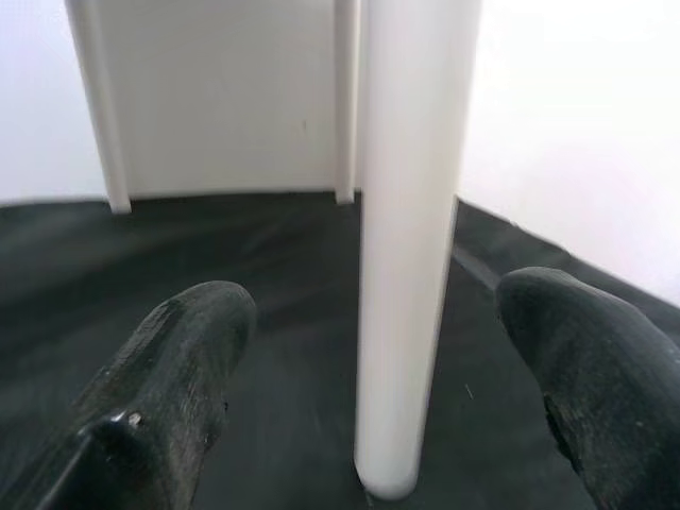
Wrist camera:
Operator: Could you estimate how far point (378, 406) is from the camera? Tell me briefly.
Robot: About 6.6 inches.
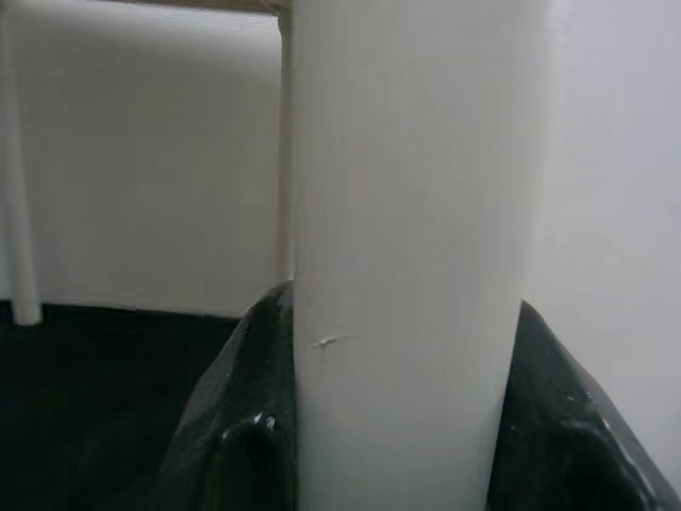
Operator: Could you estimate how far point (431, 492) is from the camera? Tell me briefly.
Robot: About 2.4 inches.
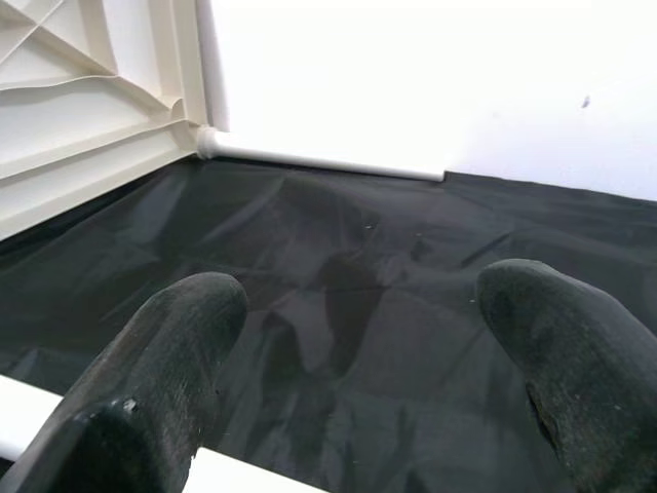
Operator: Could you estimate how far point (377, 245) is from the camera? Tell me briefly.
Robot: About 16.5 inches.
